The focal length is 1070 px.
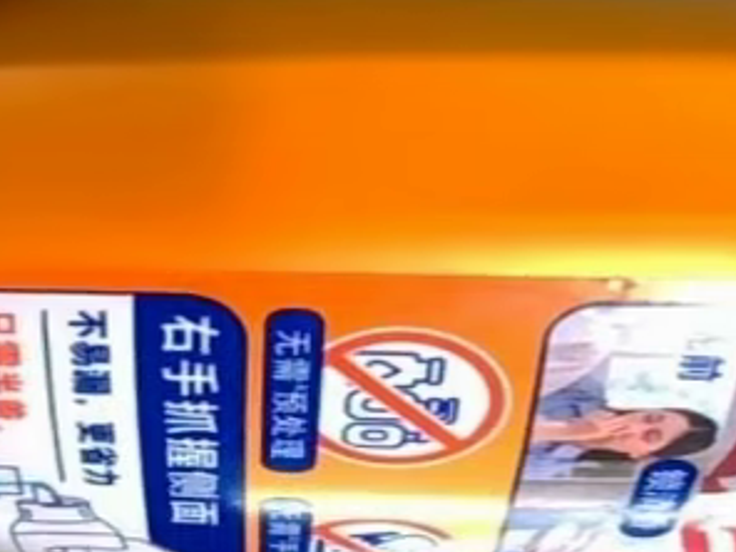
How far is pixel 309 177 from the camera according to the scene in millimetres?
93

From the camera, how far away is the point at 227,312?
93 mm

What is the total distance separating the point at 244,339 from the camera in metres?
0.095

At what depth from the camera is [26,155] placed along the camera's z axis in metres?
0.089

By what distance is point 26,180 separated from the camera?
8.9 centimetres

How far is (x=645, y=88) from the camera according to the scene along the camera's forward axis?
10.0 cm

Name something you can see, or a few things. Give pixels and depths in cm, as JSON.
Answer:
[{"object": "orange bottle", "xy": [247, 167], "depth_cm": 9.2}]

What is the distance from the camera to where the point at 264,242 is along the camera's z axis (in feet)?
0.301

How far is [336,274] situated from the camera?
0.093 metres

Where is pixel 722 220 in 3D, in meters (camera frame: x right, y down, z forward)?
(0.028, -0.004, 0.099)

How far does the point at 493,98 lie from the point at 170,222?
2.9 centimetres

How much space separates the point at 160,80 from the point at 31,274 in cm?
2.0

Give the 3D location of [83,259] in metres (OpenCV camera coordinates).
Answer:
(-0.024, -0.002, 0.089)

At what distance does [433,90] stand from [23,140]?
1.37 inches
